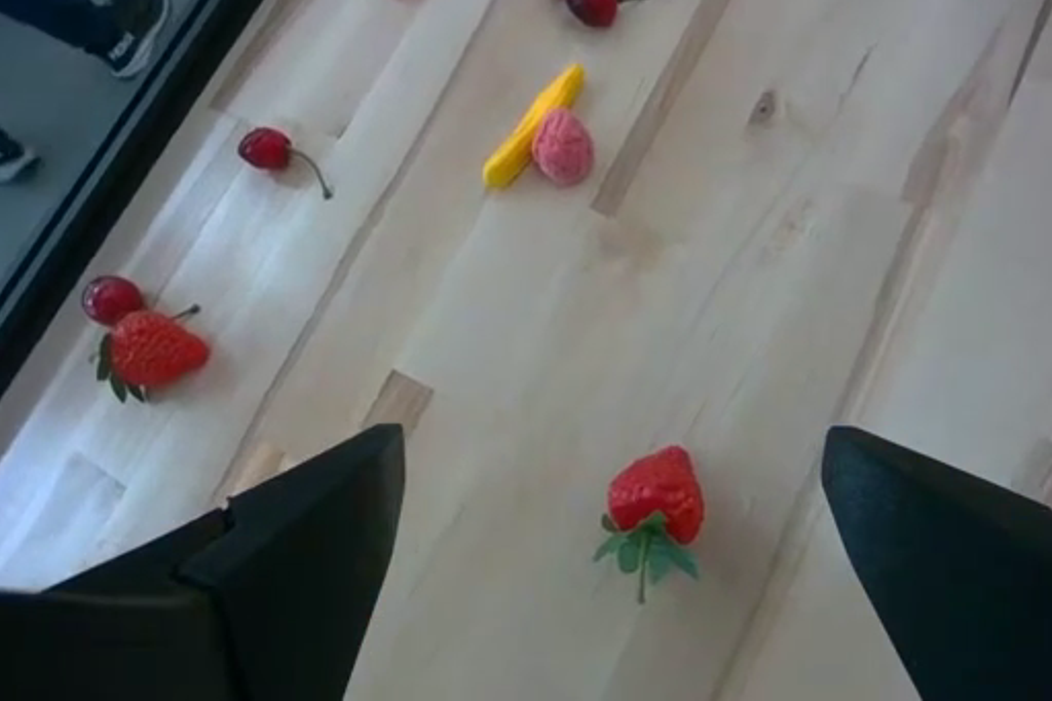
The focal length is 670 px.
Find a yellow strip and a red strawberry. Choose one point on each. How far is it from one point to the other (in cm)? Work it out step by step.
Yellow strip: pixel (533, 122), depth ≈ 28.5 cm
Red strawberry: pixel (654, 504), depth ≈ 21.3 cm
Difference across the image ≈ 15.1 cm
Depth difference = 28.5 − 21.3 = 7.2 cm
Distance = √(difference across the image² + depth difference²) = √(15.1² + 7.2²) = 16.7 cm
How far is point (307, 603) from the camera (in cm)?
7.4
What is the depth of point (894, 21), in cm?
27.0
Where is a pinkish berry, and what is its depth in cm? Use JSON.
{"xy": [566, 149], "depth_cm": 27.1}
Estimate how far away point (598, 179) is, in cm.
28.1
